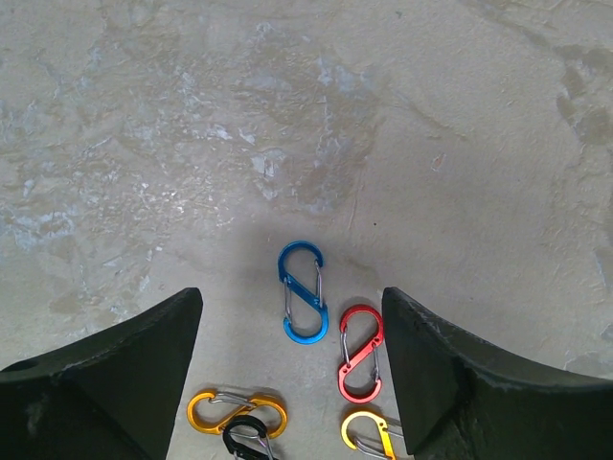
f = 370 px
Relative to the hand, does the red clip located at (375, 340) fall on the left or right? right
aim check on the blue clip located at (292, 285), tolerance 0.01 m nope
